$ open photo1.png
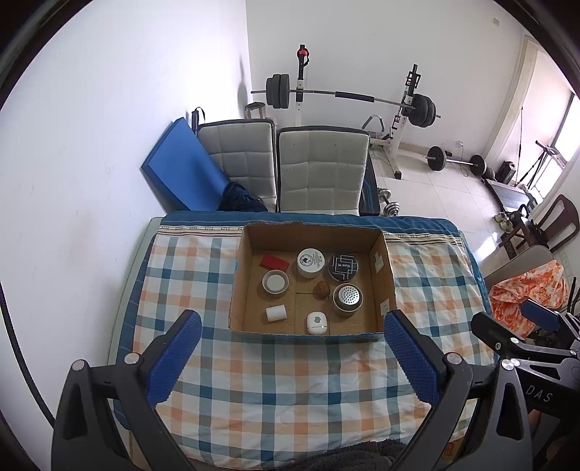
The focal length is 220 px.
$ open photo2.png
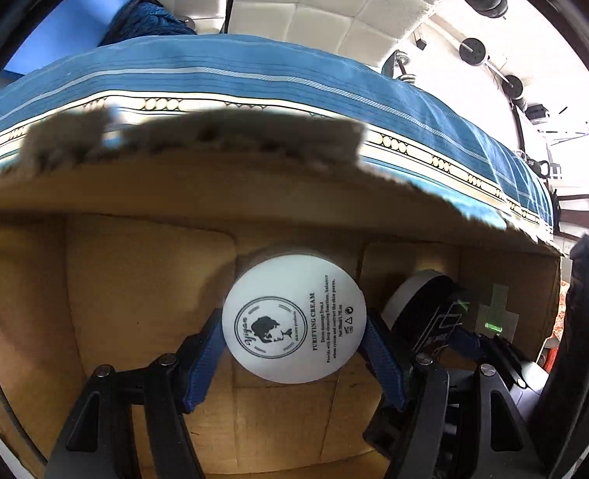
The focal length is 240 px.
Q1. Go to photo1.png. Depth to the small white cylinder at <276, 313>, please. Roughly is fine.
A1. Approx. 19 inches

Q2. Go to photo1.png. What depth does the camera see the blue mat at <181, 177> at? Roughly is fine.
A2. Approx. 30 inches

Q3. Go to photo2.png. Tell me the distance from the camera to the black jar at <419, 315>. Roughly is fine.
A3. Approx. 4 inches

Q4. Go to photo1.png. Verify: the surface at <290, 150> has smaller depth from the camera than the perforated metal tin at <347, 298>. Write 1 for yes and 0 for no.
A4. 0

